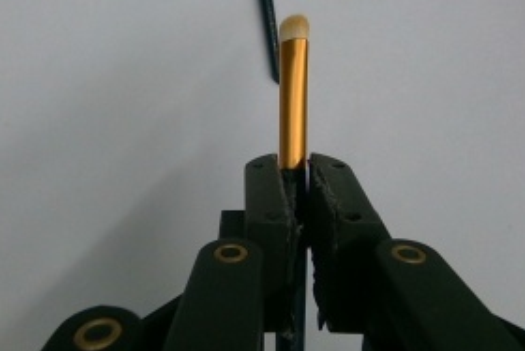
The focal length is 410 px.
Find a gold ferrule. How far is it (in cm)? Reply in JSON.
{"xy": [293, 53], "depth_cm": 9.0}
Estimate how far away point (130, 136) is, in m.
0.17
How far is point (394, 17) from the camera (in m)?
0.22
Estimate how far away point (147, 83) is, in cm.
18.1
